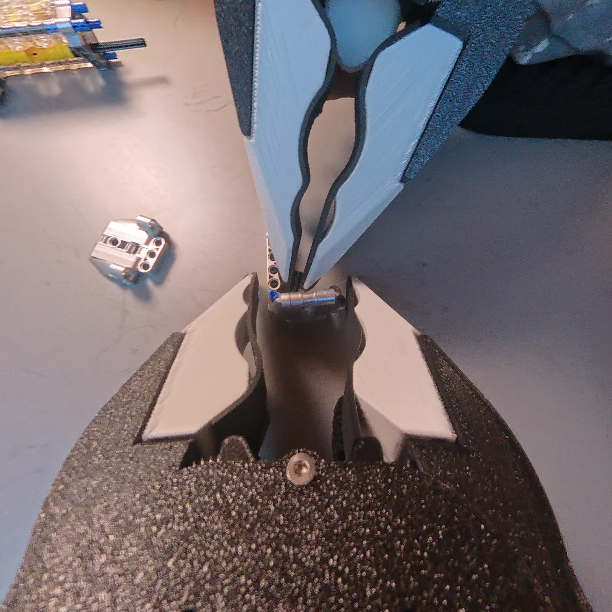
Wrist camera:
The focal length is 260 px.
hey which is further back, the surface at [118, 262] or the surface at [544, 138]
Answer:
Probably the surface at [544, 138].
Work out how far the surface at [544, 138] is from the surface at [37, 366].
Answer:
It comes to 36.6cm.
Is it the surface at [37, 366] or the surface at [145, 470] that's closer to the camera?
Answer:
The surface at [145, 470], by the look of it.
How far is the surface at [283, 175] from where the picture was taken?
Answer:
About 10.1cm from the camera.
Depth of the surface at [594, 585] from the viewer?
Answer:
Somewhere near 12.3cm.
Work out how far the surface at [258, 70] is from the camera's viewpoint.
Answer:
8.5cm from the camera.
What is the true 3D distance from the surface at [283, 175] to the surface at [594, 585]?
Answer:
Straight line: 23.7cm.
